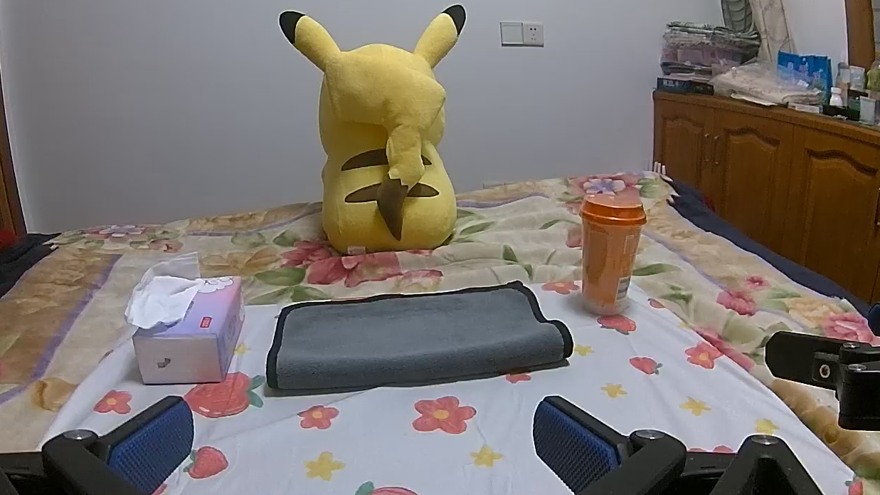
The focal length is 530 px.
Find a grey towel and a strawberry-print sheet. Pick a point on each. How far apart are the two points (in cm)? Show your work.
Grey towel: at (391, 340), depth ≈ 53.3 cm
Strawberry-print sheet: at (431, 465), depth ≈ 37.7 cm
Gap in the image plane ≈ 8.1 cm
Depth gap = 53.3 - 37.7 = 15.6 cm
Total distance = √(gap in the image plane² + depth gap²) = √(8.1² + 15.6²) = 17.6 cm
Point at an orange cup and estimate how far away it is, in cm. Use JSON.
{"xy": [612, 218], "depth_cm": 54.6}
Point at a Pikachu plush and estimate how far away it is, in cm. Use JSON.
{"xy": [388, 192], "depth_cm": 81.8}
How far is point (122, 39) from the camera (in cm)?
157.3
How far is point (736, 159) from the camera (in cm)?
139.7
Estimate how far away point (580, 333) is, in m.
0.555
